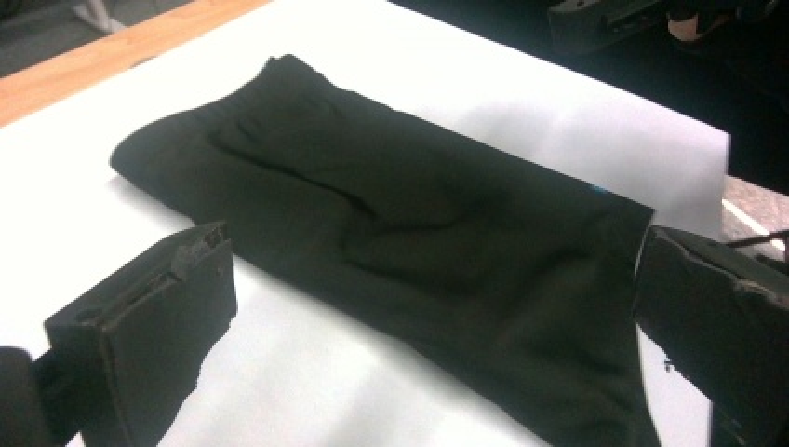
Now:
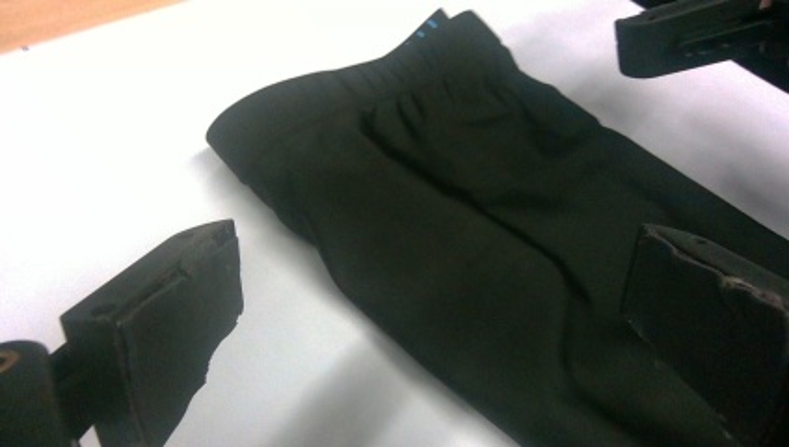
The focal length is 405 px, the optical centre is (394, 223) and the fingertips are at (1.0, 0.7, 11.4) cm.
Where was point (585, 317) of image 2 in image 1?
[368, 225]
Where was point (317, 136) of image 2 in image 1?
[177, 151]
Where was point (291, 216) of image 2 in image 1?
[169, 201]
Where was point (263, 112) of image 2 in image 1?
[141, 141]
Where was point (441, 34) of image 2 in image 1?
[269, 73]
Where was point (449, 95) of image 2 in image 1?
[278, 111]
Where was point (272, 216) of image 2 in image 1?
[161, 205]
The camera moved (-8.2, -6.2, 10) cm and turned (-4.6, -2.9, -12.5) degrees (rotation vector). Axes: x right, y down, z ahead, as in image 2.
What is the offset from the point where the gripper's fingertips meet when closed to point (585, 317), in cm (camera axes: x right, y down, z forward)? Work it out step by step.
In image 1: (368, 225)
Lens distortion: small
Corrected for the turn = (368, 225) rotated by (4.6, 2.9, 12.5) degrees = (392, 189)
Disparity in x = 392 − 585 = -193 px
Pixels from centre = 392 − 394 = -2 px
Depth = (focal length × move right − pixels from centre × move ahead) / disparity = (405 × (-8.2) − (-2) × 10) / (-193) = (-3321 − (-20)) / (-193) = -3301 / (-193) = 17.1 cm
Right of the camera = (x − centre x) × depth / focal length = (585 − 394) × 17.1 / 405 = 8.1 cm
Down from the camera = (y − centre y) × depth / focal length = (317 − 223) × 17.1 / 405 = 4.0 cm
From the fingertips = (right, down, depth) − fingertips = (8.1, 4.0, 17.1) − (1.0, 0.7, 11.4) = (7.1, 3.3, 5.7) cm
Would the fingertips close on that exact spot? no
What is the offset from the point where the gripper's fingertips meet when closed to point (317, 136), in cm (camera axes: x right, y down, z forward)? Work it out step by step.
In image 1: (177, 151)
Lens distortion: small
Corrected for the turn = (177, 151) rotated by (4.6, 2.9, 12.5) degrees = (222, 76)
Disparity in x = 222 − 317 = -95 px
Pixels from centre = 222 − 394 = -172 px
Depth = (focal length × move right − pixels from centre × move ahead) / disparity = (405 × (-8.2) − (-172) × 10) / (-95) = (-3321 − (-1720)) / (-95) = -1601 / (-95) = 16.9 cm
Right of the camera = (x − centre x) × depth / focal length = (317 − 394) × 16.9 / 405 = -3.2 cm
Down from the camera = (y − centre y) × depth / focal length = (136 − 223) × 16.9 / 405 = -3.6 cm
From the fingertips = (right, down, depth) − fingertips = (-3.2, -3.6, 16.9) − (1.0, 0.7, 11.4) = (-4.2, -4.3, 5.5) cm
Would the fingertips close on that exact spot? no
